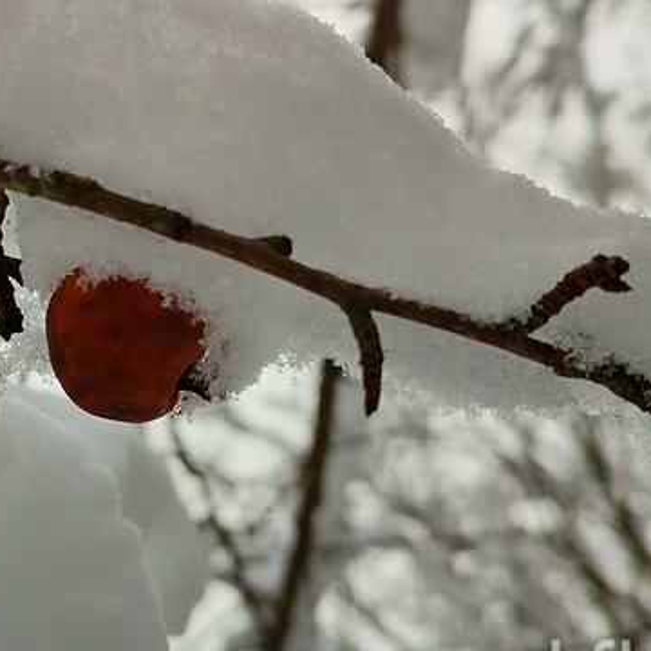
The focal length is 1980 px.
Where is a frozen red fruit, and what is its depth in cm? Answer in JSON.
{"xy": [122, 346], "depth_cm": 49.6}
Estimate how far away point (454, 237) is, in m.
0.49
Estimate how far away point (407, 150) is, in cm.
49.3
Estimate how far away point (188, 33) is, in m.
0.49
